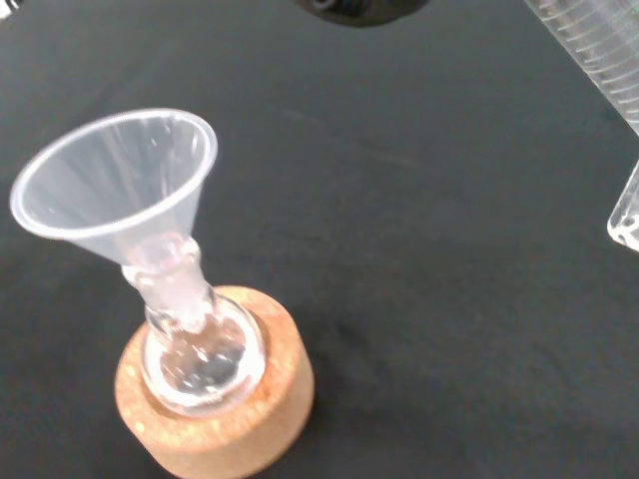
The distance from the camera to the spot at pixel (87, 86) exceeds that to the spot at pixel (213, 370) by 28.5 centimeters.
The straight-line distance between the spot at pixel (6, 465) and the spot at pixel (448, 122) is 30.9 centimeters.
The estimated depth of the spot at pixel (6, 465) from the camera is 27.3 centimeters.
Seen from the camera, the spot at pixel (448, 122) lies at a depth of 39.6 centimeters.
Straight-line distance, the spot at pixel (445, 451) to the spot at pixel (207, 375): 9.8 centimeters.
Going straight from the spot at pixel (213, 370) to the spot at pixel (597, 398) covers 15.3 centimeters.
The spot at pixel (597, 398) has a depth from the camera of 24.7 centimeters.
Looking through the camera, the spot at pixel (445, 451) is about 24.2 centimeters away.
